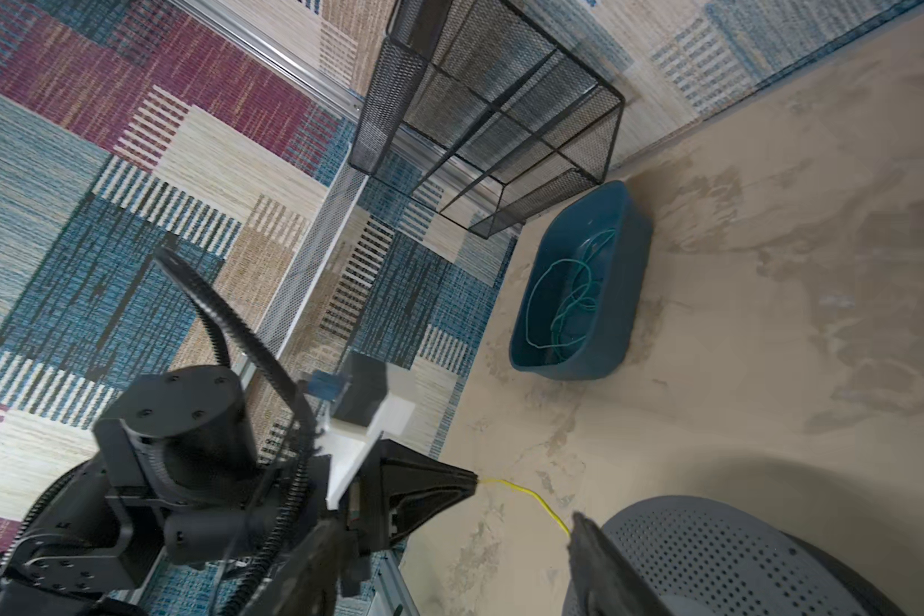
Q: How far does the grey spool at (x=742, y=585) sit from the gripper fingertips?
Options: 31 cm | 21 cm | 14 cm | 10 cm
A: 21 cm
